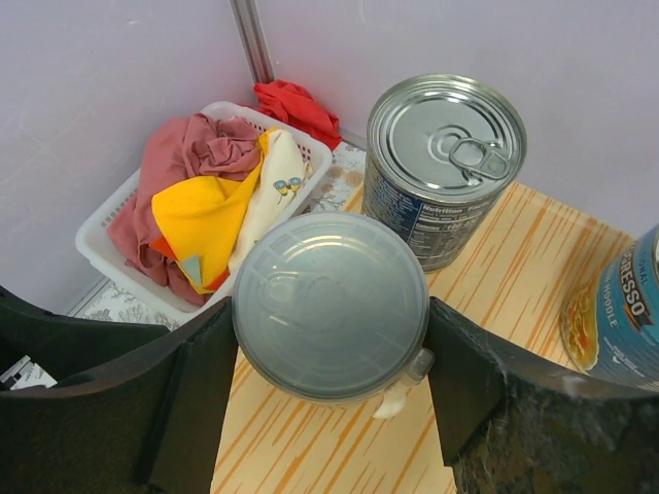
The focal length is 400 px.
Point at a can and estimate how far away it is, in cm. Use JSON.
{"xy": [447, 138], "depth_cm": 21.8}
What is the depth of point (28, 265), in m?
0.60
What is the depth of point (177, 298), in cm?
61.7
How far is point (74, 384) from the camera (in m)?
0.07
